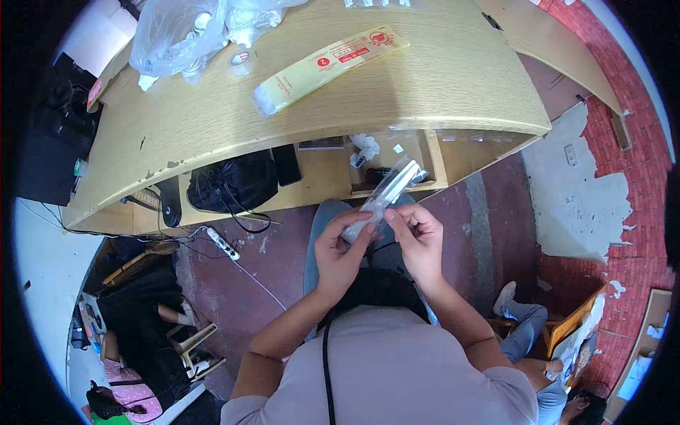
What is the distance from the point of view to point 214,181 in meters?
0.53

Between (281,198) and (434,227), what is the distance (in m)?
0.53

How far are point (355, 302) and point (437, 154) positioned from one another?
0.57m

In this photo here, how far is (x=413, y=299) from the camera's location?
16.22 inches

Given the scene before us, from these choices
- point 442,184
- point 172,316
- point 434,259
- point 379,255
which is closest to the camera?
point 434,259

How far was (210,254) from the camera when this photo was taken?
1.21 metres

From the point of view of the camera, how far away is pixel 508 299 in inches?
41.86

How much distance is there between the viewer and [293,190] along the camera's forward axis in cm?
68.2

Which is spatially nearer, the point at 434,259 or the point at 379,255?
the point at 434,259

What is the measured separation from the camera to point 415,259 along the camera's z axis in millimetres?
272

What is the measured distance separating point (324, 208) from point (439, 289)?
461 mm

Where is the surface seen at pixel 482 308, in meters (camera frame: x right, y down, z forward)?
(0.876, 0.599, 1.153)

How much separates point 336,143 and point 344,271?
535 millimetres

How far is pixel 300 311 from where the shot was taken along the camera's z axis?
0.32 meters

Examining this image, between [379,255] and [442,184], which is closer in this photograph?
[379,255]

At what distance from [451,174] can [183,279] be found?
1731 mm

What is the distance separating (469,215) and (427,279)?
116.8 centimetres

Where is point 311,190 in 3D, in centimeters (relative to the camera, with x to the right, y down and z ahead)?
(-12.3, -8.7, 68.0)

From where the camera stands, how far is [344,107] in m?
0.22

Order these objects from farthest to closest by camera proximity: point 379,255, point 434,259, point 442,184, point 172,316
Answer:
point 172,316 > point 442,184 > point 379,255 > point 434,259

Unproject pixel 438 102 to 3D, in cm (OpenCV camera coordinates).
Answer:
(10.7, -13.9, 21.9)

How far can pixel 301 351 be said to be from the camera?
0.25 metres

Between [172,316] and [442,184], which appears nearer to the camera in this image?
[442,184]
